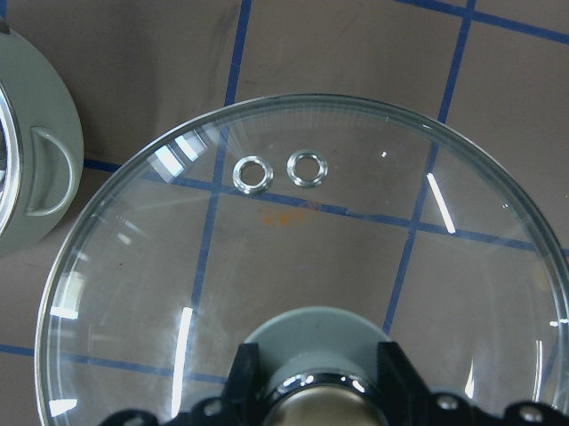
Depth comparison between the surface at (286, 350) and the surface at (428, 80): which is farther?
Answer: The surface at (428, 80).
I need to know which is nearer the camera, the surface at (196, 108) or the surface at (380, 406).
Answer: The surface at (380, 406).
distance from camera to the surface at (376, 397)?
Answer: 12.7 centimetres.
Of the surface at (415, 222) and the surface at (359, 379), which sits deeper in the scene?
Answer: The surface at (415, 222).
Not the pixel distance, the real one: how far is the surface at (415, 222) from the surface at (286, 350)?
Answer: 32.2 centimetres.
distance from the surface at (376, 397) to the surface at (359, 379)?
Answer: 0.7 centimetres.
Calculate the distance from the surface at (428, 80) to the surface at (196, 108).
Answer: 25.4 centimetres.
